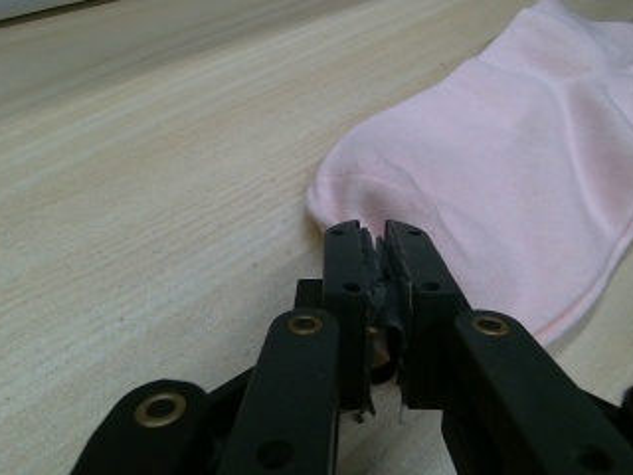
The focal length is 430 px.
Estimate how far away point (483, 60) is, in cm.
16.8
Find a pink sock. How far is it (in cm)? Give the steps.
Pixel: (521, 161)
Opposite edges: (447, 77), (611, 270)
Size in the image = sqrt((611 - 447)**2 + (270 - 77)**2) = 253 px
Actual size ~ 8.6 cm
Distance = focal length * actual size / size in the image = 430 * 8.6 / 253 = 14.6 cm
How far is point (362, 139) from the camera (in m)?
0.125
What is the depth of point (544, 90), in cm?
16.1
